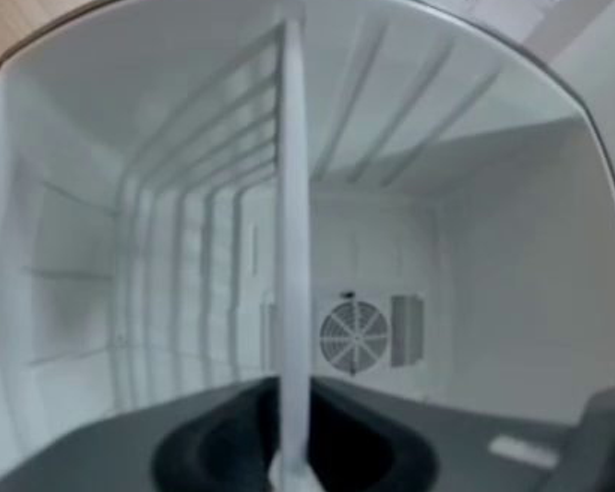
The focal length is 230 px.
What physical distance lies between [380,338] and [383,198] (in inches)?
6.58

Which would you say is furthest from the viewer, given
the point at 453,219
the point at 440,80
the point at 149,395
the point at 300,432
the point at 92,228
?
the point at 453,219

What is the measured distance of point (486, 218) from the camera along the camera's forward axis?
209 mm

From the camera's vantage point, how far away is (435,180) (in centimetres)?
23.7

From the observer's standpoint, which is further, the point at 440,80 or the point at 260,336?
the point at 260,336

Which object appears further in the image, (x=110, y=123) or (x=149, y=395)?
(x=149, y=395)

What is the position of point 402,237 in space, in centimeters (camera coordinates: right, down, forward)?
(11.8, -1.1, 27.2)

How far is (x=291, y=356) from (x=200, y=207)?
0.691ft

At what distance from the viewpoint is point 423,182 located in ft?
0.792

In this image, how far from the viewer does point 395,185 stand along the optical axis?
0.831 feet

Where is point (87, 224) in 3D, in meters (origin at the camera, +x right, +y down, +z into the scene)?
(-0.177, -0.022, 0.136)

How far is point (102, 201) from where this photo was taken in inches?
5.99

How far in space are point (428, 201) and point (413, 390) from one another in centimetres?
24.2

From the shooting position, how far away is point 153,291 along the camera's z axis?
21.2 centimetres

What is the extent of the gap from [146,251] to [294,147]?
212 millimetres

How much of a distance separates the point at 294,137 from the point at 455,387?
1.055 feet

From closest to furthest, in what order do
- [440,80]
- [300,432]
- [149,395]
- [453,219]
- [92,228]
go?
[300,432] < [440,80] < [92,228] < [149,395] < [453,219]

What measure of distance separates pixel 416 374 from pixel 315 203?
24.3 centimetres

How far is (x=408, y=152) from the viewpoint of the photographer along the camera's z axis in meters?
0.193

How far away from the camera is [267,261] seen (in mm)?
240

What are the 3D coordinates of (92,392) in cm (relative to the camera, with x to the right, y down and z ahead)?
(-18.1, 12.3, 11.8)

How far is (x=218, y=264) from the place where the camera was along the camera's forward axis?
231 millimetres
